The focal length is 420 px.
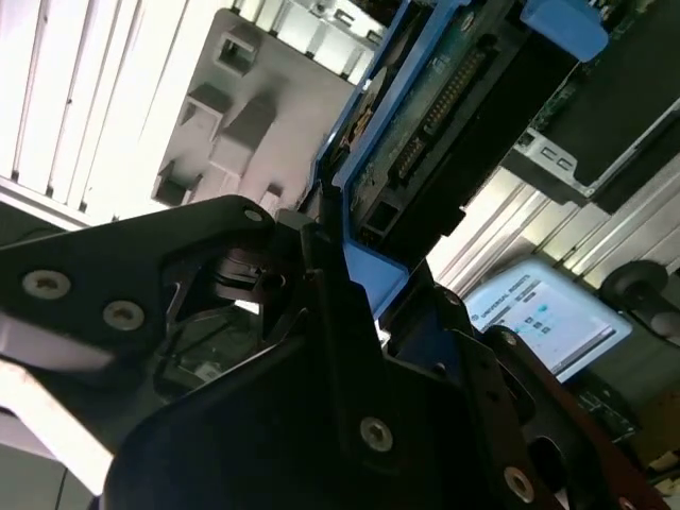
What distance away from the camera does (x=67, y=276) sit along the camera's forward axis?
0.07m

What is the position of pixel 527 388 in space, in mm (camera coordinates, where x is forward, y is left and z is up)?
(105, -47, -34)

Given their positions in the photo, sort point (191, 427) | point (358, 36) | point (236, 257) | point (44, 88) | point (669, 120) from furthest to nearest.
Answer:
point (44, 88) > point (669, 120) > point (358, 36) > point (236, 257) > point (191, 427)

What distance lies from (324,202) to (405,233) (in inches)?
1.13

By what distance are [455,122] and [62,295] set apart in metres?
0.10

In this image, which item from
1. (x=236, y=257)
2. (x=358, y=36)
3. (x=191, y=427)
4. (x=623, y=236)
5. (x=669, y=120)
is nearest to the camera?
(x=191, y=427)

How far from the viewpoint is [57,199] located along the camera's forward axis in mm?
512

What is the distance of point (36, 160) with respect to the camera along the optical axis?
1.595ft

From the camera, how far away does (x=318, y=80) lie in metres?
0.42

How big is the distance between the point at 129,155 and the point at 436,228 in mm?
460

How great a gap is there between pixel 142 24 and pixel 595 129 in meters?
0.43

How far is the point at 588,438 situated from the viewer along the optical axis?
0.09 m

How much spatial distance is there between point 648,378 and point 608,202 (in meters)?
1.98

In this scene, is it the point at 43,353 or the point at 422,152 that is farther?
the point at 422,152

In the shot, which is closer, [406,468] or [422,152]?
[406,468]

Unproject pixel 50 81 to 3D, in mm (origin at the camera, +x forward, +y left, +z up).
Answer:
(437, 302, 181)

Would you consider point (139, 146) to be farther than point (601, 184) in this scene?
Yes

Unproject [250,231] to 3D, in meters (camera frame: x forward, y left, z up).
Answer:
(0.102, 0.021, 0.005)

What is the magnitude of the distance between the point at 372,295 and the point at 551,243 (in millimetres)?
481

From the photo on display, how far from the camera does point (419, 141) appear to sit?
117 millimetres

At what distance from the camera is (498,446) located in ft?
0.24

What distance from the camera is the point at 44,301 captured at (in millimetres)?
62

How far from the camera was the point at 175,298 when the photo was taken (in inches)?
3.60
